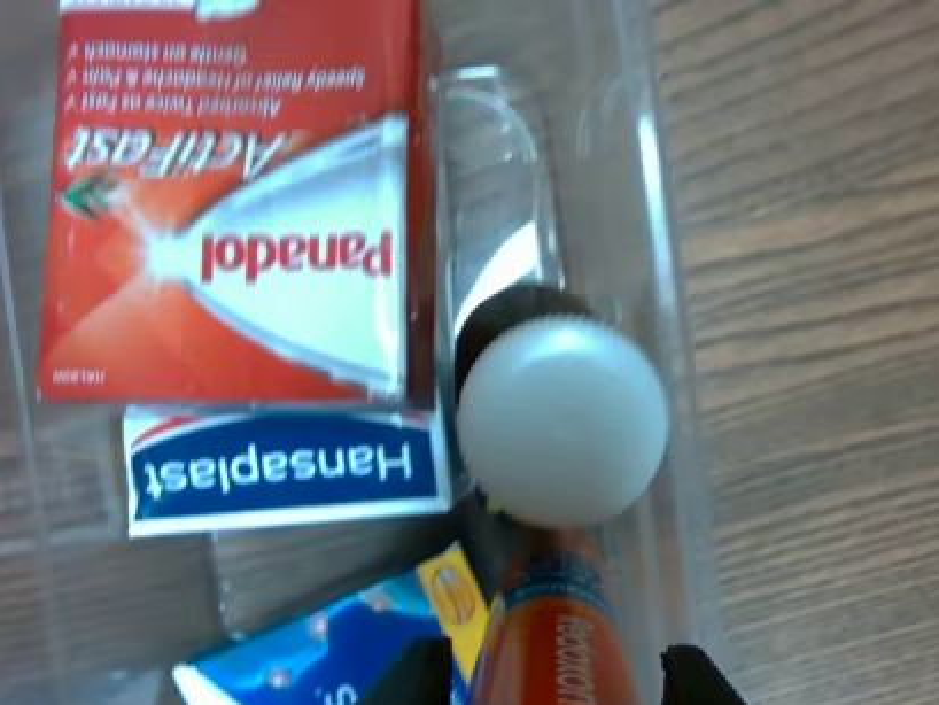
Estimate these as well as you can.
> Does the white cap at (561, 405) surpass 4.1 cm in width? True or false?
False
